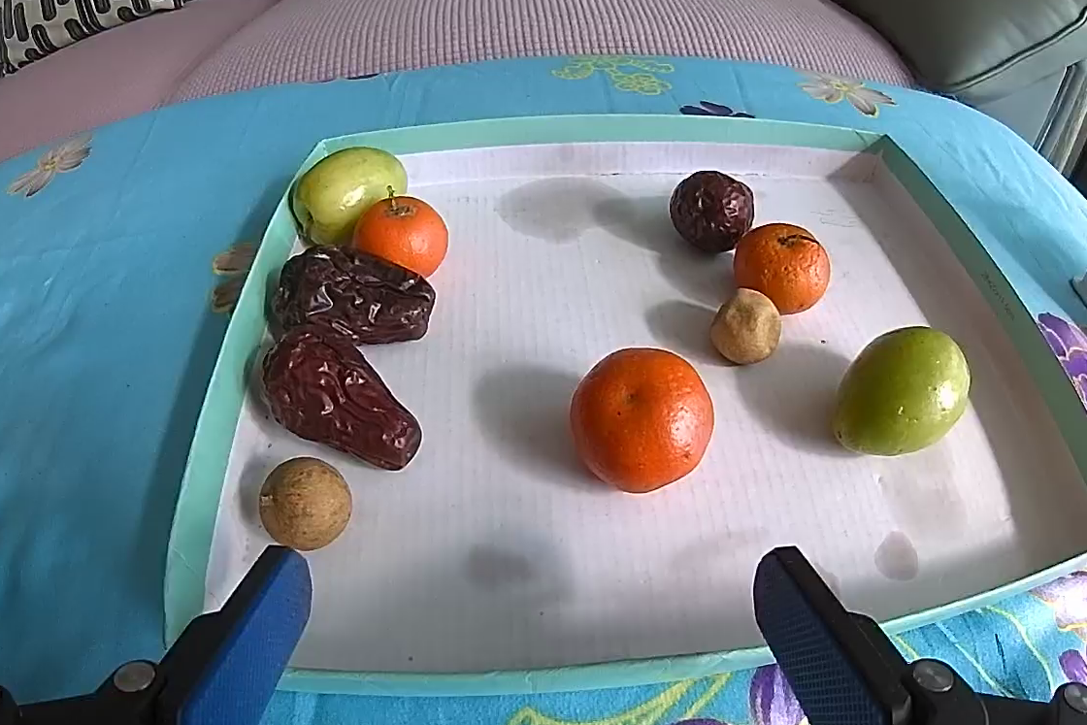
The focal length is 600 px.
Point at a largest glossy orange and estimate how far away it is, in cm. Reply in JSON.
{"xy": [641, 416], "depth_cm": 14.8}
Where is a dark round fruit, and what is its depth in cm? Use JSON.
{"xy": [711, 206], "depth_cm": 21.2}
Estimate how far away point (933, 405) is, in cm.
14.7
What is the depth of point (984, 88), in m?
0.391
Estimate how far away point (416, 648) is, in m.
0.143
